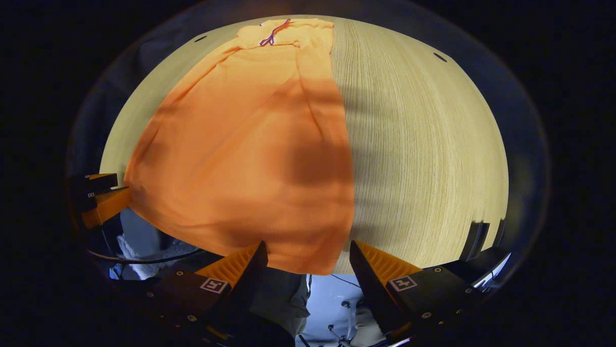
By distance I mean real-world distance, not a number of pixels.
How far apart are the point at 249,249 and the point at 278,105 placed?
0.170 metres

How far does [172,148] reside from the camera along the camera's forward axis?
152 millimetres

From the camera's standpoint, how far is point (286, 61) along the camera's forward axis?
189mm

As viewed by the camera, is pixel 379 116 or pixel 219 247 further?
pixel 379 116

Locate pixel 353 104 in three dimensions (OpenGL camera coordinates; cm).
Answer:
(5.6, 9.6, -17.7)

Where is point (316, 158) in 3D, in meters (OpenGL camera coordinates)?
(0.008, 0.016, -0.154)

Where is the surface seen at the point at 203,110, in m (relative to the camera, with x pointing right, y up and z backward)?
(-0.133, 0.094, -0.162)

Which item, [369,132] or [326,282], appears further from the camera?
[326,282]

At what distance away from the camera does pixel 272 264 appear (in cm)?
13.7

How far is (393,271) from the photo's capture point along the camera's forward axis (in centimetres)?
8.0

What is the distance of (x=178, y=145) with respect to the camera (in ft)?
0.502

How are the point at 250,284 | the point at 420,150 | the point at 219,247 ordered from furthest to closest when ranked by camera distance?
the point at 420,150 → the point at 219,247 → the point at 250,284

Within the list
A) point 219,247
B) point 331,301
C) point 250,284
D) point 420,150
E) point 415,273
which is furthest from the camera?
point 331,301

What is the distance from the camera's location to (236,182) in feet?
0.482

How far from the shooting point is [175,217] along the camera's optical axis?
0.451 ft

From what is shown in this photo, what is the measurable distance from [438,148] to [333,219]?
0.582 feet

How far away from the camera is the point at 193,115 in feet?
0.527

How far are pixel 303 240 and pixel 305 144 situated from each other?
0.342ft

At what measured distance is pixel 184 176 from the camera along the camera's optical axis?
14.6cm

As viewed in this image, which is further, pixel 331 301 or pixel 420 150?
pixel 331 301

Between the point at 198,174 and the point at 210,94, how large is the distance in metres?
0.126

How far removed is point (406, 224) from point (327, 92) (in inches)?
7.67

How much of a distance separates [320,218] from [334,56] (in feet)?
0.890
